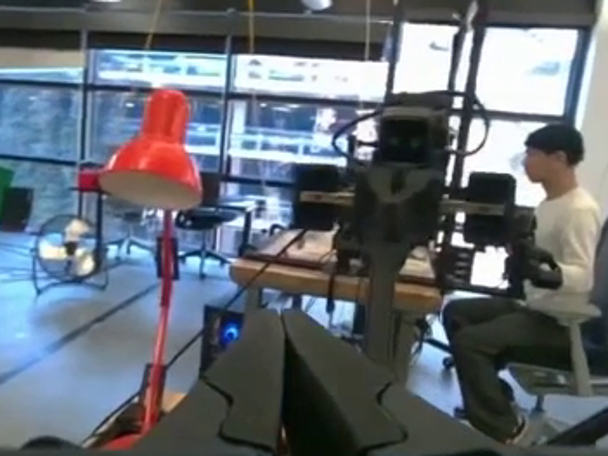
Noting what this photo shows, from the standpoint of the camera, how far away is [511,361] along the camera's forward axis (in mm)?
2331

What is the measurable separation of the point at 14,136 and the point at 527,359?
5.118 metres

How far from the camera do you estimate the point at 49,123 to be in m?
5.365

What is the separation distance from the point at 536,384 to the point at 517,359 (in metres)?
0.110

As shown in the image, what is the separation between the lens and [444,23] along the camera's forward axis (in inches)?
197.44

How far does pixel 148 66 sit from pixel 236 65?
2.853ft

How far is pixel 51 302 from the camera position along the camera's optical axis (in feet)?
12.902

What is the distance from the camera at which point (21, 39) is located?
531.8cm

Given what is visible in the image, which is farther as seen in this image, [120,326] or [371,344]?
[120,326]

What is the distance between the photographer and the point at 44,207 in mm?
5451

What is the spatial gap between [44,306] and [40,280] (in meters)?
0.541

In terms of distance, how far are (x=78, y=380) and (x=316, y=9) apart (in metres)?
3.726

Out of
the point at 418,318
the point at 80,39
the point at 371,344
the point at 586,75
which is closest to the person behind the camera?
the point at 371,344

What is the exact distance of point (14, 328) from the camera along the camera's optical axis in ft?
11.073

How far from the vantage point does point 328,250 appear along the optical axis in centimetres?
244.9

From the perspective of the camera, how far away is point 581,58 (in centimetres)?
490.4

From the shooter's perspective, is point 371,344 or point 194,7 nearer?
point 371,344

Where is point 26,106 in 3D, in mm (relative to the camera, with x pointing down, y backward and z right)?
(-1228, -5363, -2794)

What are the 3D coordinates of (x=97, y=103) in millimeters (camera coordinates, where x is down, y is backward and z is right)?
(-1234, -5348, -2038)

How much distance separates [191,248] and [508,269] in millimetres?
3414

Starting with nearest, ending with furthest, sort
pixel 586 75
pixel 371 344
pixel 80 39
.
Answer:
pixel 371 344 < pixel 586 75 < pixel 80 39

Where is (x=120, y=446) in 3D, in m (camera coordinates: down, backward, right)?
(0.311, -0.763, -0.261)

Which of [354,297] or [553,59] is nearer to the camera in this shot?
[354,297]
